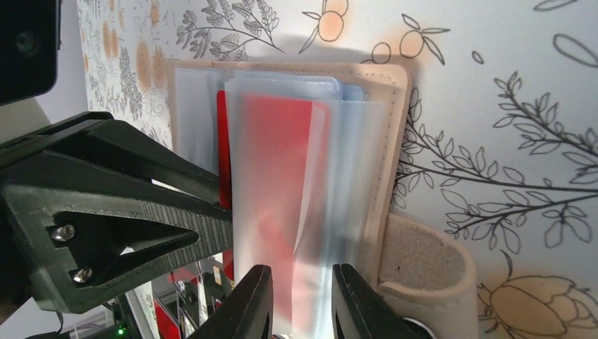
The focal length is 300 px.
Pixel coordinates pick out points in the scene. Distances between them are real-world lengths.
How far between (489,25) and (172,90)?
0.186 metres

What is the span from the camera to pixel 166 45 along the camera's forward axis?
0.206 metres

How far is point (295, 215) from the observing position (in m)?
0.103

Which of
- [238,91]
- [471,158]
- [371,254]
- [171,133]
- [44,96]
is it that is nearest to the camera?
[471,158]

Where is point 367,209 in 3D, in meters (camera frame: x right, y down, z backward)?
(0.020, 0.011, -0.091)

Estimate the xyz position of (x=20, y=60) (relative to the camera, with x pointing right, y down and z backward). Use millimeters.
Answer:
(-105, -42, -113)

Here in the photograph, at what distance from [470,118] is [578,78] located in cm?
1.9

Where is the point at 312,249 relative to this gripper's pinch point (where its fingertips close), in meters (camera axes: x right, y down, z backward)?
(0.002, -0.008, -0.007)

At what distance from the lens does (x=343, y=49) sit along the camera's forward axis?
9.3cm

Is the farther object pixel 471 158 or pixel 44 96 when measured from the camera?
pixel 44 96

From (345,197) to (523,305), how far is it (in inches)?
1.93

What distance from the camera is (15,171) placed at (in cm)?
10.1

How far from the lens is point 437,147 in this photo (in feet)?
0.247

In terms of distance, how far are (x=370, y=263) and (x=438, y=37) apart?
6.4cm

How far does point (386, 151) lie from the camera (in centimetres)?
8.4

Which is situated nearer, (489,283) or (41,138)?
(489,283)

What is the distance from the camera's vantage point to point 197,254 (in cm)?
12.5

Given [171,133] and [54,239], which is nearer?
[54,239]

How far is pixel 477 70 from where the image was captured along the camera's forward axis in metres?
0.066

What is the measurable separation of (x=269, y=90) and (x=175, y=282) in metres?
0.223

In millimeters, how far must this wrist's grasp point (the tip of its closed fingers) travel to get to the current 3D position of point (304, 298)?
19

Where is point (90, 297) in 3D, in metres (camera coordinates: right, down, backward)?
(-0.087, 0.052, -0.124)

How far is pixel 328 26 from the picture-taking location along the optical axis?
96mm

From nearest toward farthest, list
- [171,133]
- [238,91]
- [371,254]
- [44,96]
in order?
[371,254] < [238,91] < [171,133] < [44,96]

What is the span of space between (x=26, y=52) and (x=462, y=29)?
0.149 metres

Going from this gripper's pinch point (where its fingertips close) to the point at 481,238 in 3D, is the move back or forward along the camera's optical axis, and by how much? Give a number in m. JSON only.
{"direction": "back", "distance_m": 0.025}

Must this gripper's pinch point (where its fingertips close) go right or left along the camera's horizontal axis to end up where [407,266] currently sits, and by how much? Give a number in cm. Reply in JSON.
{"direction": "right", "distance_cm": 2.8}
